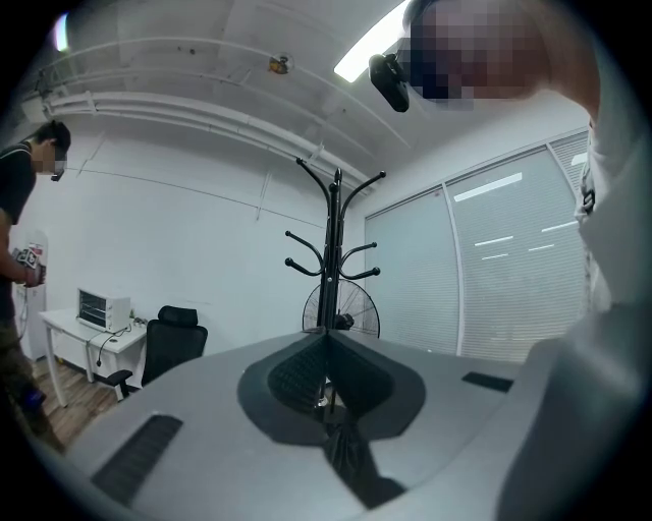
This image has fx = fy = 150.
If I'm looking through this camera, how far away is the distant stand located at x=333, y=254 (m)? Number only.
0.43
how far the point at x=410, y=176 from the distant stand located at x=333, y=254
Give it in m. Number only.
1.79
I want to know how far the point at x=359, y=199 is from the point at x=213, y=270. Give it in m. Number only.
2.09
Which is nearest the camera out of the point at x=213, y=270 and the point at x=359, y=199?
point at x=213, y=270
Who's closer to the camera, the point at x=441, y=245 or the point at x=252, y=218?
point at x=441, y=245
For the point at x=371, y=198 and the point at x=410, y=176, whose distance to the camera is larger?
point at x=371, y=198
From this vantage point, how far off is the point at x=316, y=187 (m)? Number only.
2.09
